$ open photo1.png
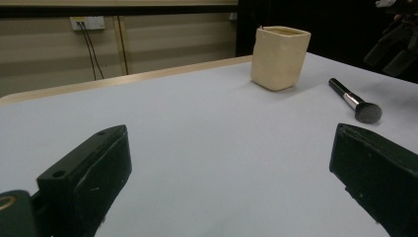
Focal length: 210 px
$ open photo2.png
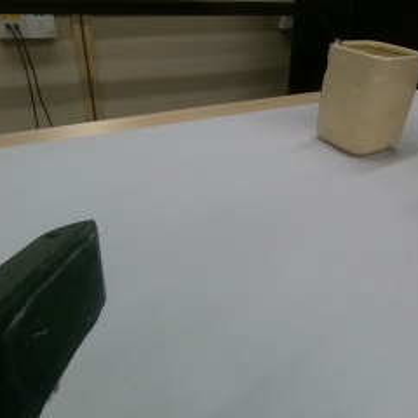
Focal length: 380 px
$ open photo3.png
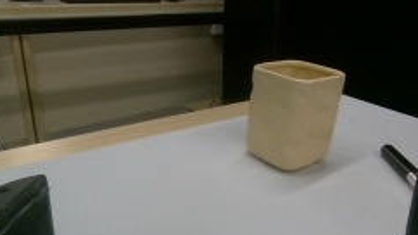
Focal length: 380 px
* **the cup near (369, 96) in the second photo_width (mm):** 99
